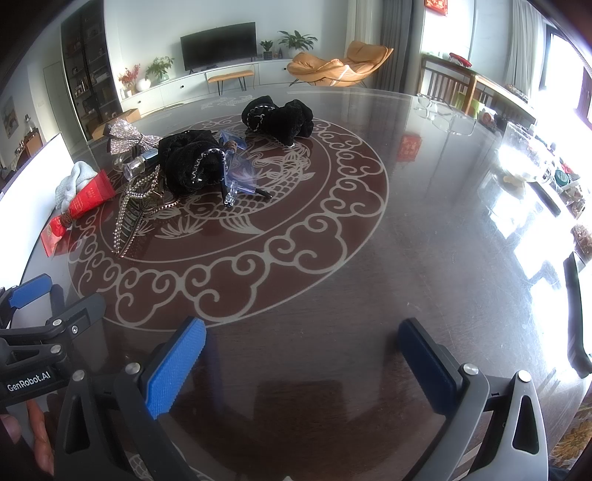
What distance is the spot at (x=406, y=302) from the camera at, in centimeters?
12.2 cm.
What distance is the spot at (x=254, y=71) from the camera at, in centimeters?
195.2 cm.
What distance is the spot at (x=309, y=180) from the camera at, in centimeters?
19.1 cm.
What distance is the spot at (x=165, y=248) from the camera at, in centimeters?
14.7 cm.
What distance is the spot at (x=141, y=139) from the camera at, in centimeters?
19.5 cm.
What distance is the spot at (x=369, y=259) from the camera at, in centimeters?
14.1 cm.
